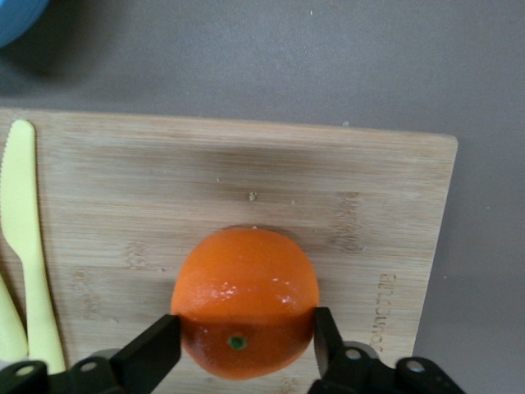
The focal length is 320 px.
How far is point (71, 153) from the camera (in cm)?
17.2
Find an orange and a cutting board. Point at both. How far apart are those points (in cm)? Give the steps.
Orange: at (244, 300), depth ≈ 13.7 cm
Cutting board: at (135, 188), depth ≈ 17.7 cm
Gap in the image plane ≈ 8.1 cm
Depth gap = 17.7 − 13.7 = 4.0 cm
Straight-line distance = √(gap in the image plane² + depth gap²) = √(8.1² + 4.0²) = 9.0 cm
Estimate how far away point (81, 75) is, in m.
0.173
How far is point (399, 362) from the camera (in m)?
0.105
